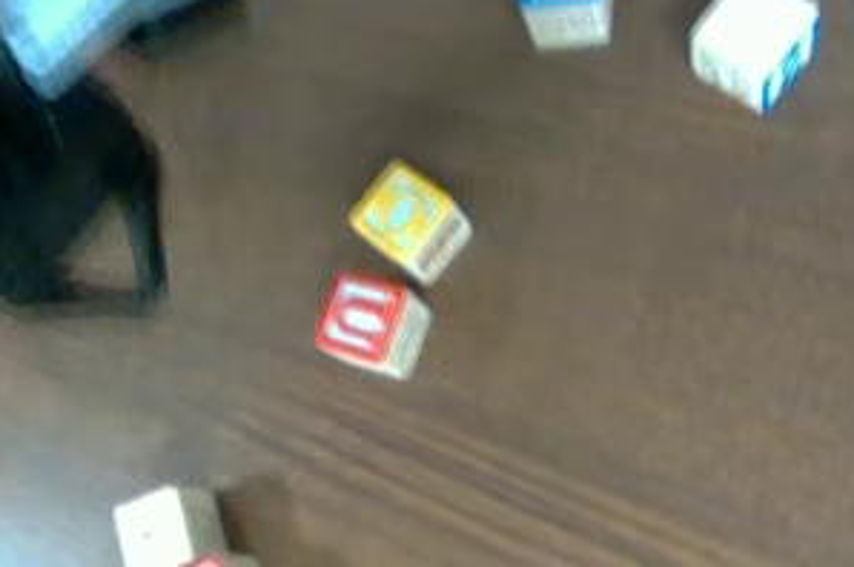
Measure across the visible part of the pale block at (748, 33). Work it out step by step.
Real size ≈ 4.0 cm
Opposite edges: (708, 9), (804, 67)
Size in the image = √((804 - 708)² + (67 - 9)²) = 112 px
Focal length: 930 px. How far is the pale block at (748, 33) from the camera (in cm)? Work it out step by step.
Depth = focal length · real size / size in the image = 930 · 4.0 / 112 = 33.2 cm
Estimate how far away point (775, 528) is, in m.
0.312
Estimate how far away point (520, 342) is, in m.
0.359
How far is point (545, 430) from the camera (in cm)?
34.8
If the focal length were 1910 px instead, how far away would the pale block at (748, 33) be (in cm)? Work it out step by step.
Depth = focal length · real size / size in the image = 1910 · 4.0 / 112 = 68.2 cm
